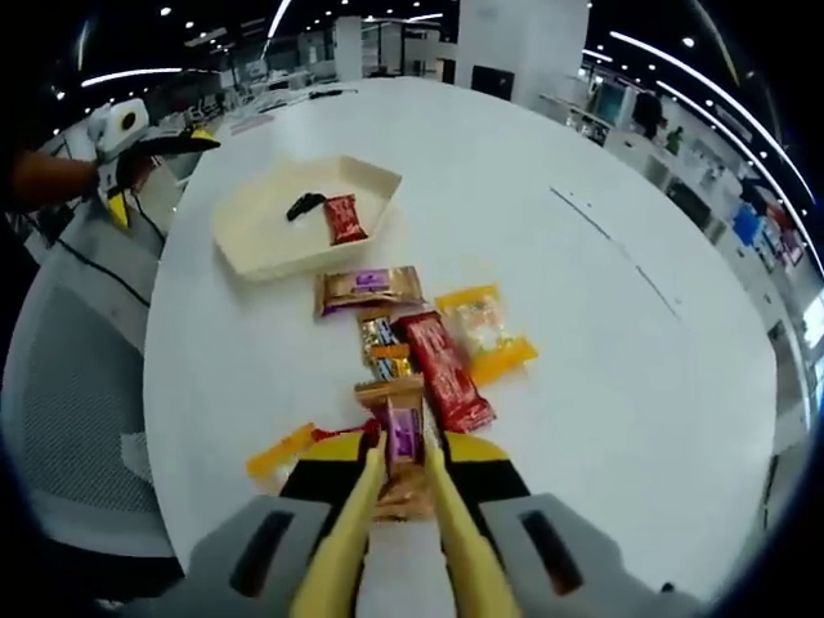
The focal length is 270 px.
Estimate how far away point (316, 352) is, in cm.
19.0
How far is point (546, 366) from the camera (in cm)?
18.6
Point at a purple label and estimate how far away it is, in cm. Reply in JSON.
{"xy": [367, 280], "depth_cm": 20.3}
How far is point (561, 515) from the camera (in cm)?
4.8
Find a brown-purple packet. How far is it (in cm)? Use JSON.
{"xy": [393, 286], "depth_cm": 20.3}
